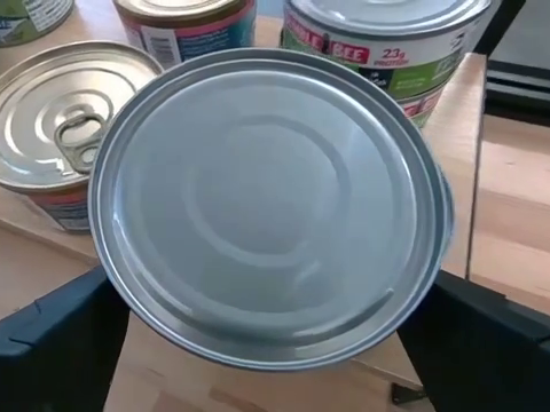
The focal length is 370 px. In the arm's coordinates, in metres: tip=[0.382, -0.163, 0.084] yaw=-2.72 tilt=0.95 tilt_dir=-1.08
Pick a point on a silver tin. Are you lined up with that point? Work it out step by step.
Silver tin: pixel (273, 206)
Spot straight below the gripper: (262, 269)
Offset right in the image ≈ 0.003 m
Offset up in the image ≈ 0.002 m
Image right, in the arm's axes = (cos(yaw), sin(yaw)) = (cos(-2.72), sin(-2.72)) = (-0.912, -0.409)
Image up, in the arm's axes = (-sin(yaw), cos(yaw)) = (0.409, -0.912)
Move = offset right · image right + offset up · image up = 0.003 · (-0.912, -0.409) + 0.002 · (0.409, -0.912) = (-0.002, -0.003) m
New position = tip + move = (0.382, -0.163) + (-0.002, -0.003) = (0.380, -0.166) m
Distance to move = √((-0.002)² + (-0.003)²) = 0.004 m
Lined up (within 0.02 m)? 0.004 < 0.02, so yes
